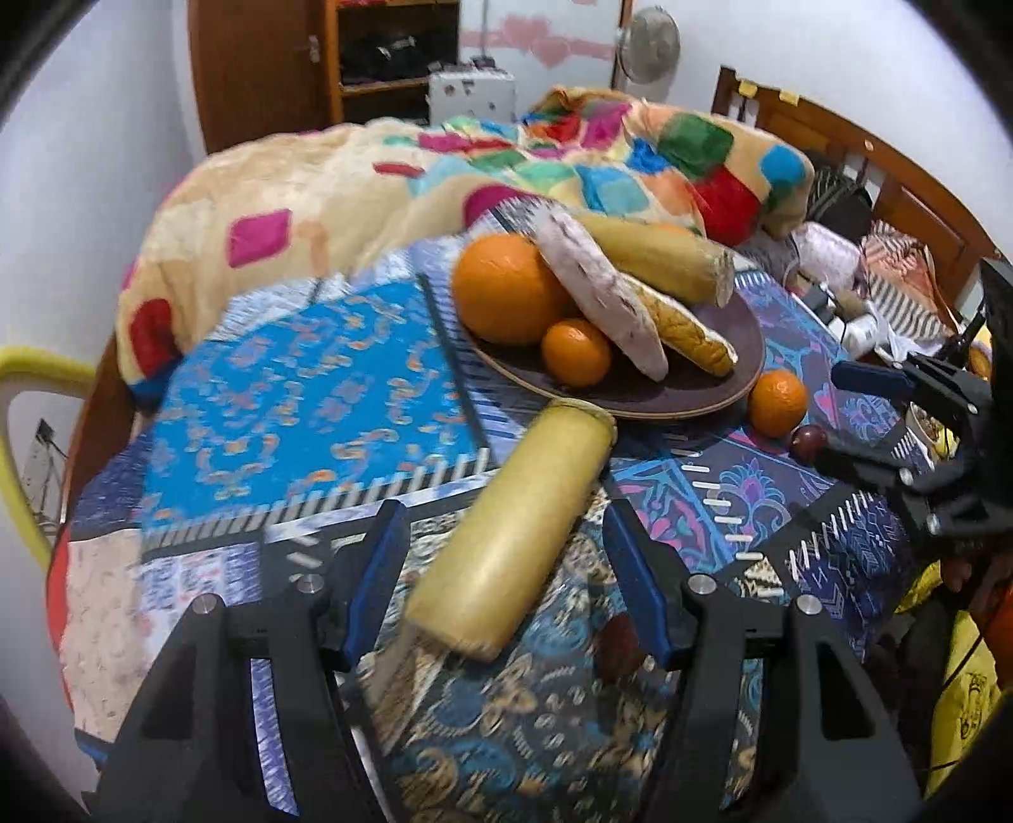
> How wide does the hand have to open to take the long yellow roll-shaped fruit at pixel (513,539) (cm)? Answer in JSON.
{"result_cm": 3}
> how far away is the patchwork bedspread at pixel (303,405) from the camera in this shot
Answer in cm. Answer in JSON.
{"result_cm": 19}
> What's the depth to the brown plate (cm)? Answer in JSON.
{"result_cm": 17}
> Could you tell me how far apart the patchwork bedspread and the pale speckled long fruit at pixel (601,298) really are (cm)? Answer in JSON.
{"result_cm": 16}
